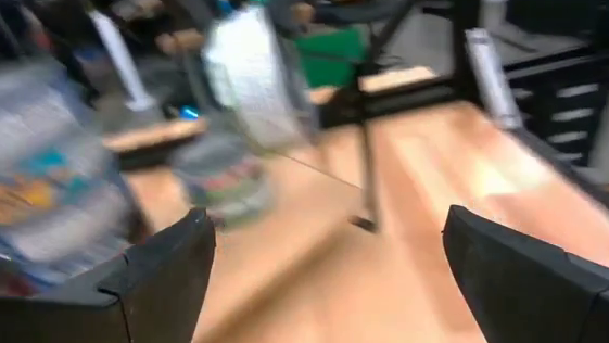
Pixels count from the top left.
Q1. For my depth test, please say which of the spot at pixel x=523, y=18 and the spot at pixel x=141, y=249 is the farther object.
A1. the spot at pixel x=523, y=18

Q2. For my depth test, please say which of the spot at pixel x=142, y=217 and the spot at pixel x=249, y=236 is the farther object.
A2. the spot at pixel x=249, y=236

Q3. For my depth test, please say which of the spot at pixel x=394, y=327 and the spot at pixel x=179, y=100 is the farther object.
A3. the spot at pixel x=179, y=100

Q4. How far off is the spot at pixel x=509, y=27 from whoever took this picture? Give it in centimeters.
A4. 311.5 cm

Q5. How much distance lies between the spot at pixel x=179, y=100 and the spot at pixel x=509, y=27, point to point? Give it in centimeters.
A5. 290.1 cm

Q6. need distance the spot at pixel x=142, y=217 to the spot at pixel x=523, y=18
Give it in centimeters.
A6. 362.7 cm

